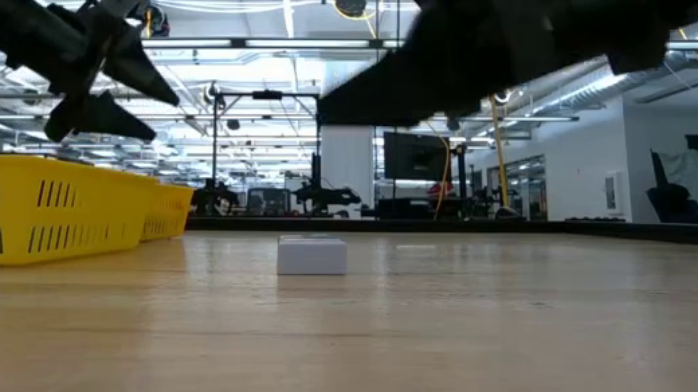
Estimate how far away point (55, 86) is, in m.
0.408
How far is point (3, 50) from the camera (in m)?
0.392
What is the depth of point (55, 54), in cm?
39.1
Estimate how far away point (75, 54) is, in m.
0.396
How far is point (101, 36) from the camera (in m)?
0.360
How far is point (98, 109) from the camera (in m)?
0.450
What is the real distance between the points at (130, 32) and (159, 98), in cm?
6.3
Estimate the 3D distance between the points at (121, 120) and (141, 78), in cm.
7.5
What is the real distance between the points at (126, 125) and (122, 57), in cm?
8.0
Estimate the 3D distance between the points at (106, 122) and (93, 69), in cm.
5.6
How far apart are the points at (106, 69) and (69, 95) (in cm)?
9.0
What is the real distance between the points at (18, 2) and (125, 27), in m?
0.092
